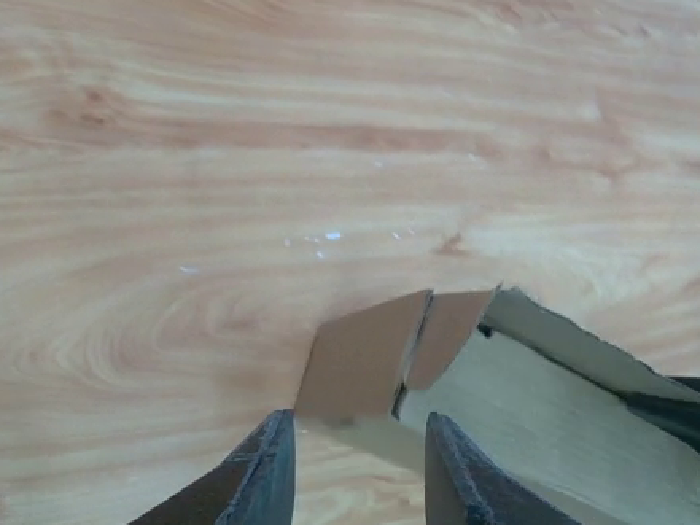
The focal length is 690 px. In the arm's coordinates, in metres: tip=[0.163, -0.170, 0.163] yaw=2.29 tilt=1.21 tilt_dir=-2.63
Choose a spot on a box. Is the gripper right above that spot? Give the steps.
Box: at (473, 355)
Going straight down, the gripper lands at: (170, 475)
Gap right in the image ≈ 0.084 m
Gap up in the image ≈ 0.041 m
Image right, in the arm's axes = (cos(yaw), sin(yaw)) = (cos(2.29), sin(2.29)) = (-0.659, 0.752)
Image up, in the arm's axes = (-sin(yaw), cos(yaw)) = (-0.752, -0.659)
Move = gap right × image right + gap up × image up = 0.084 × (-0.659, 0.752) + 0.041 × (-0.752, -0.659) = (-0.086, 0.036) m
Target = tip + move = (0.163, -0.170) + (-0.086, 0.036) = (0.077, -0.134) m
Length of the move = √((-0.086)² + 0.036²) = 0.093 m
Lined up (within 0.02 m)? 0.093 ≥ 0.02, so no
